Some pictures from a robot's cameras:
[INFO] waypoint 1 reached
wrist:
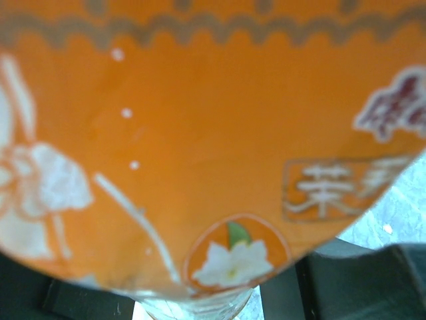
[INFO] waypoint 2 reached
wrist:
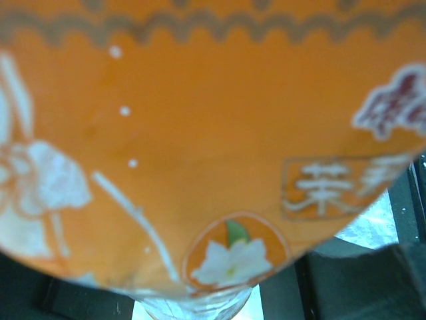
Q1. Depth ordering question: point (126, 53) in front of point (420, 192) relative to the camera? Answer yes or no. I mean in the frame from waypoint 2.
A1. Yes.

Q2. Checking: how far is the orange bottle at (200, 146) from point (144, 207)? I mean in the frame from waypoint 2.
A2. Around 1.6 cm.

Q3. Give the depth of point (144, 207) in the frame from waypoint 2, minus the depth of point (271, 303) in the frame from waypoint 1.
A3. -3.7 cm.

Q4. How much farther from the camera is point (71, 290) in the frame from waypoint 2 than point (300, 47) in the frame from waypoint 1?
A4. 2.3 cm.

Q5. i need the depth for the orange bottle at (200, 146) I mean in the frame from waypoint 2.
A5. Around 4.5 cm.

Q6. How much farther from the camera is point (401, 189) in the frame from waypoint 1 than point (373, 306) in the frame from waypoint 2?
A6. 26.8 cm.

